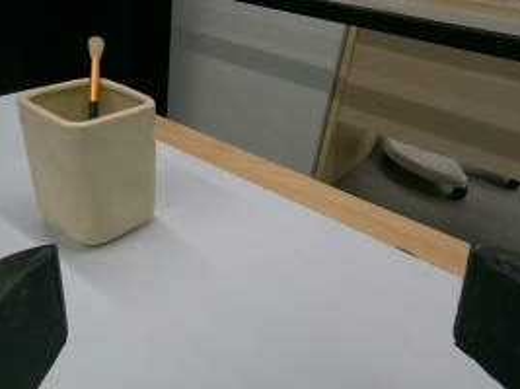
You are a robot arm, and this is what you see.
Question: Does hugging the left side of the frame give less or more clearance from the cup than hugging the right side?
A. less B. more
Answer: A

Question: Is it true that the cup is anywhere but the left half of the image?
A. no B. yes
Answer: A

